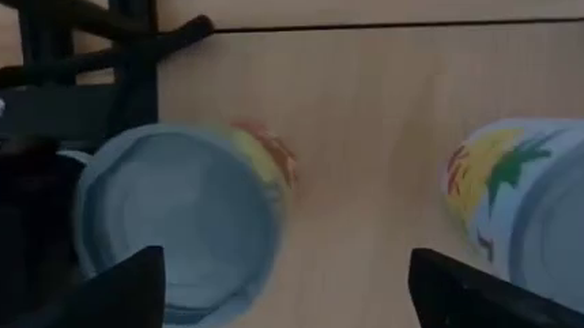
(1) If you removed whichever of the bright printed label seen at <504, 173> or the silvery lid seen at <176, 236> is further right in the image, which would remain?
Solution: The silvery lid
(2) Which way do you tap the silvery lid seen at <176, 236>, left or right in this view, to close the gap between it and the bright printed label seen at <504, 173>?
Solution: Right
